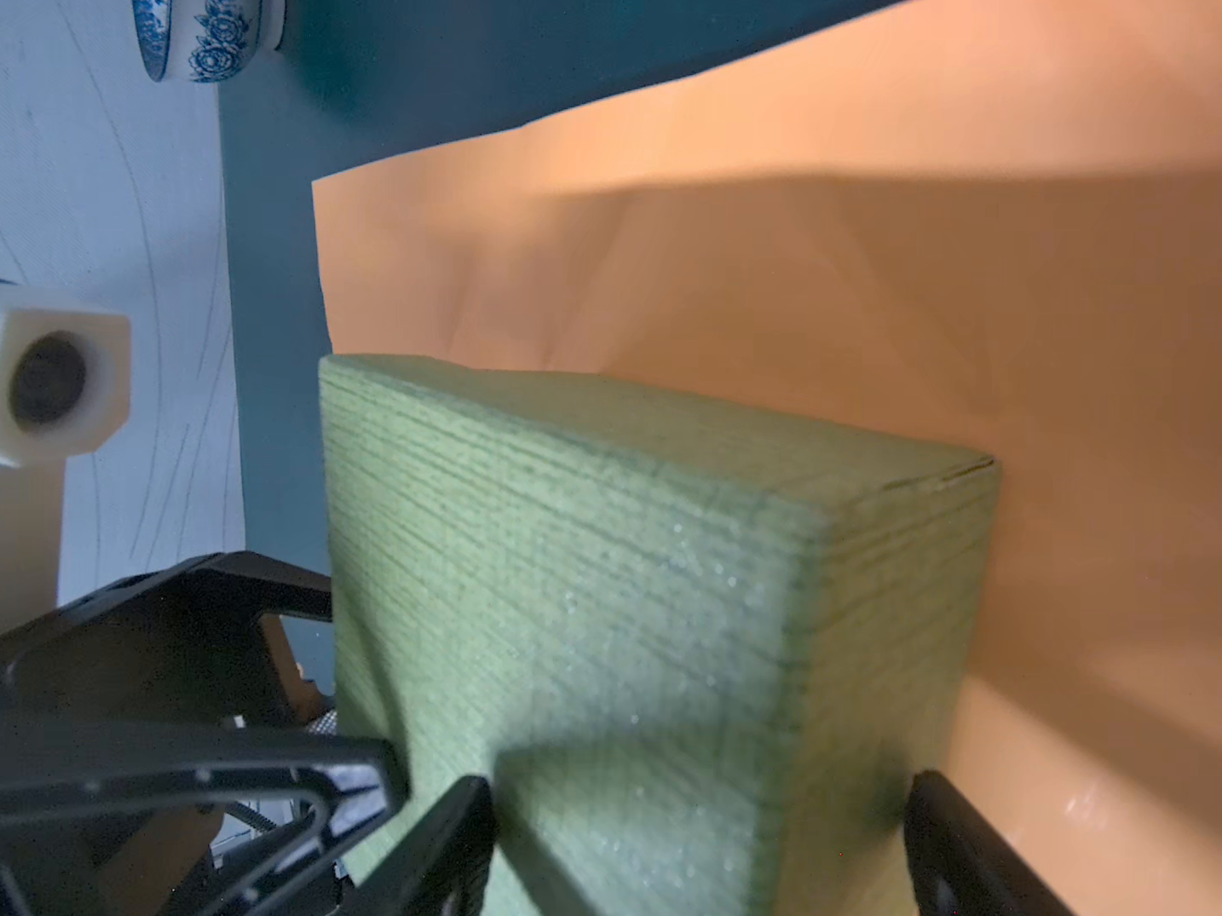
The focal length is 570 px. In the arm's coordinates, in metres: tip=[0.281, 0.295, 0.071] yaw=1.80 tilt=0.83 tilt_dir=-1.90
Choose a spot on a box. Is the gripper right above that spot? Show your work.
Box: pixel (606, 606)
Going straight down, the gripper lands at: (685, 804)
Error right in the image ~ 0.004 m
Error up in the image ~ 0.036 m
Image right, in the arm's axes = (cos(yaw), sin(yaw)) = (cos(1.80), sin(1.80)) = (-0.227, 0.974)
Image up, in the arm's axes = (-sin(yaw), cos(yaw)) = (-0.974, -0.227)
Move = error right * image right + error up * image up = 0.004 * (-0.227, 0.974) + 0.036 * (-0.974, -0.227) = (-0.036, -0.004) m
Target = tip + move = (0.281, 0.295) + (-0.036, -0.004) = (0.245, 0.291) m
Length of the move = sqrt((-0.036)**2 + (-0.004)**2) = 0.036 m
Lined up (within 0.02 m)? 0.036 >= 0.02, so no
